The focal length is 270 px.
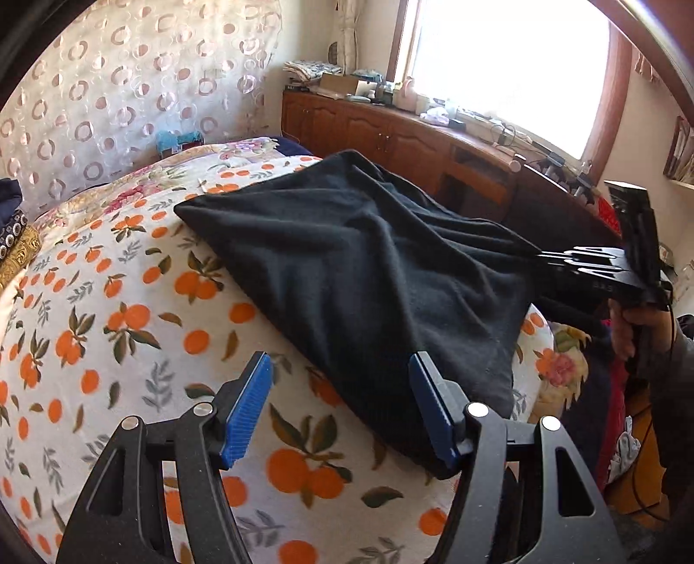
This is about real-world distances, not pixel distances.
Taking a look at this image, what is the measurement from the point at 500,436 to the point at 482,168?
4.211ft

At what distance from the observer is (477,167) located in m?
1.02

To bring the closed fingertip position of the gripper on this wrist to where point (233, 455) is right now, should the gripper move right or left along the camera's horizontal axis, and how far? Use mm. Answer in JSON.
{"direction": "left", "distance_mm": 31}

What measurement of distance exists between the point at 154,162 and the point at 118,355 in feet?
6.43

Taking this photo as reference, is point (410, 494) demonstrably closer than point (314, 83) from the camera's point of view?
Yes

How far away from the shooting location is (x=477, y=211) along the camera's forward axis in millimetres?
1357

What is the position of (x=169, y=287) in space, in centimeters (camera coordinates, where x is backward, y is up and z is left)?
(-19.3, 0.3, 14.4)

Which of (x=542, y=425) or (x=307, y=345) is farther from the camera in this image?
(x=307, y=345)

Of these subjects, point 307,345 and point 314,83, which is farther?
point 314,83

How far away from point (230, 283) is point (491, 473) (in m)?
0.21

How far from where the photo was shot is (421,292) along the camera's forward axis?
0.609 feet

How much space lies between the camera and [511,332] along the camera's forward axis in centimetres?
18.0

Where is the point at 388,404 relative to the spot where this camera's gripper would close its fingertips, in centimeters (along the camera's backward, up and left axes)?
(-0.4, -2.7, -2.7)

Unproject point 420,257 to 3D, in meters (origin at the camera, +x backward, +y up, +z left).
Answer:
(-0.215, 0.028, -0.067)

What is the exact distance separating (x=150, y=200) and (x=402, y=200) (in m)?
0.33

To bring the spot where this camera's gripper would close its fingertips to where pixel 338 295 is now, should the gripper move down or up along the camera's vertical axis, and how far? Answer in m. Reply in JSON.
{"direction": "up", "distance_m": 0.032}

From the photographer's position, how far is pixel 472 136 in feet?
3.84

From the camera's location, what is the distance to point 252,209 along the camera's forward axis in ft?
0.80

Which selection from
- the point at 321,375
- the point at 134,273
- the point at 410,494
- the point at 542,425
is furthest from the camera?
the point at 134,273

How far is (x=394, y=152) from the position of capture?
1.29 m

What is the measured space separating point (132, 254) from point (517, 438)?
0.32 m

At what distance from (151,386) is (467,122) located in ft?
5.65

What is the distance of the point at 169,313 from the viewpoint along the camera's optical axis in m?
0.18

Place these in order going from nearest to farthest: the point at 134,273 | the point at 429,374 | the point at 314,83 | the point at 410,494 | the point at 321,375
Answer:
the point at 429,374
the point at 410,494
the point at 321,375
the point at 134,273
the point at 314,83

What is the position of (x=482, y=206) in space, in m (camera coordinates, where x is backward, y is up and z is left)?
(-1.304, 0.475, -0.801)

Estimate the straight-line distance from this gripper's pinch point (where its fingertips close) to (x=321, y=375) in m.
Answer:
0.04

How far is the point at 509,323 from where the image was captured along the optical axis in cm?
18.4
